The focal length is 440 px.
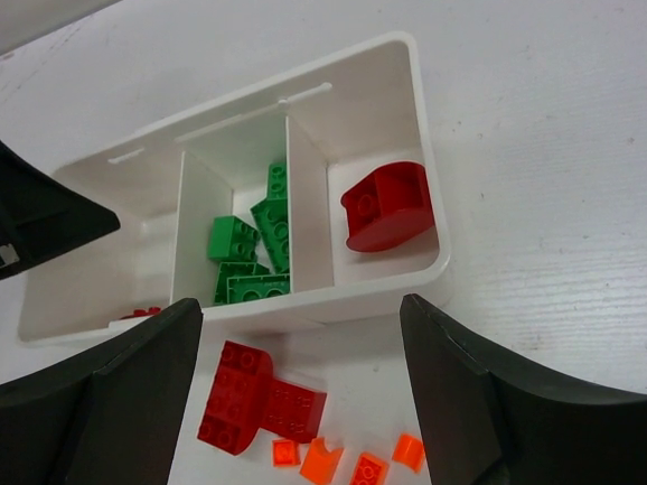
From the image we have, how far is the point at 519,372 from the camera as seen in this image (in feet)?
0.27

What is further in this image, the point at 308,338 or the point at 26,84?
the point at 26,84

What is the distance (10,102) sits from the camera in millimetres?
615

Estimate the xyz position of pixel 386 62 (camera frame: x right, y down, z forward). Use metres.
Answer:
(0.035, -0.101, 0.249)

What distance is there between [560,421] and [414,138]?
272 millimetres

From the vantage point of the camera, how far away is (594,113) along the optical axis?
272 millimetres

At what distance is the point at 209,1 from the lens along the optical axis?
48.6 cm

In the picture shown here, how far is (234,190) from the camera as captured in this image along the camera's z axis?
365 mm

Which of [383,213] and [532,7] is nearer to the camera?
[383,213]

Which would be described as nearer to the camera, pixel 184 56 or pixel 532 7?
pixel 532 7

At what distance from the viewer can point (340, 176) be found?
330 millimetres

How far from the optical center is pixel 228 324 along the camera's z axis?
25.5 cm

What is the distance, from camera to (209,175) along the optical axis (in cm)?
33.5

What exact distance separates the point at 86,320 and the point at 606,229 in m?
0.36

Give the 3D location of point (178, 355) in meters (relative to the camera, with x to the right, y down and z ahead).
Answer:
(-0.041, 0.032, 0.125)

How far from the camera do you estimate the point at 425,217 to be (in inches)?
9.94

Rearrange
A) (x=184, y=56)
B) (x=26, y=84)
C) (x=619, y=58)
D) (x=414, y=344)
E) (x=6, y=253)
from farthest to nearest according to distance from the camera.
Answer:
(x=26, y=84) → (x=184, y=56) → (x=619, y=58) → (x=6, y=253) → (x=414, y=344)

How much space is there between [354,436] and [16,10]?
757 mm

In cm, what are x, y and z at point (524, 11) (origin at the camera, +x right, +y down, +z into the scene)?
(14.3, -16.4, 31.7)

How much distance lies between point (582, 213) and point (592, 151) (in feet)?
0.13

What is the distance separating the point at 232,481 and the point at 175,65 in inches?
16.00

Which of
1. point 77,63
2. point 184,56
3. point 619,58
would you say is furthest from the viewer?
point 77,63

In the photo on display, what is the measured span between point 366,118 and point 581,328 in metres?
0.18
